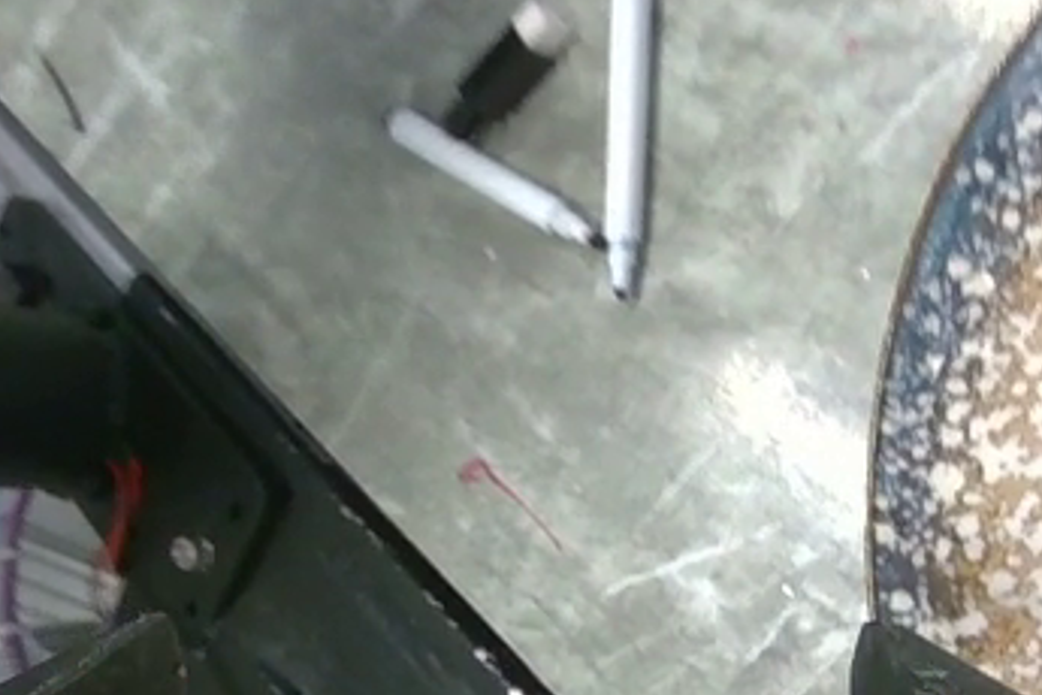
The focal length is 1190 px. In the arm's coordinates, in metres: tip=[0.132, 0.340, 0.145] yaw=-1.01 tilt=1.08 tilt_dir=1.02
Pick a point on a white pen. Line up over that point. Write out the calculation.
White pen: pixel (412, 128)
Where the gripper would land: (924, 612)
Gap right in the picture ~ -0.138 m
Gap up in the picture ~ 0.129 m
Picture right, in the arm's axes = (cos(yaw), sin(yaw)) = (cos(-1.01), sin(-1.01)) = (0.532, -0.847)
Picture up, in the arm's axes = (-sin(yaw), cos(yaw)) = (0.847, 0.532)
Move = gap right * picture right + gap up * picture up = -0.138 * (0.532, -0.847) + 0.129 * (0.847, 0.532) = (0.036, 0.186) m
Target = tip + move = (0.132, 0.340) + (0.036, 0.186) = (0.168, 0.526) m
Distance to move = sqrt(0.036**2 + 0.186**2) = 0.189 m
Lined up already (within 0.02 m)? 0.189 >= 0.02, so no
